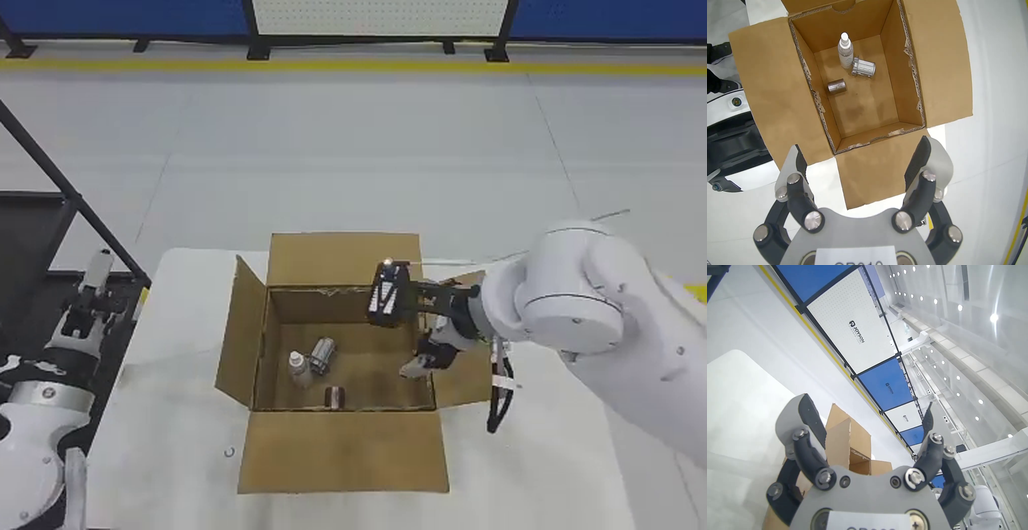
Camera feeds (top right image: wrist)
### Let's figure out how wide the short dark metal sleeve near (837, 87) is. Use inches.
1.5 inches

### How far does the ribbed metal cylinder near (863, 68) sit from the spray bottle near (845, 53)? Use inches.
3.0 inches

### What's your best estimate of how long the short dark metal sleeve near (837, 87) is? Use inches.
2.2 inches

### What's the depth to the spray bottle near (845, 53)? Use inches.
11.3 inches

### What depth would a depth sensor at the camera report for the ribbed metal cylinder near (863, 68)? Use inches.
13.7 inches

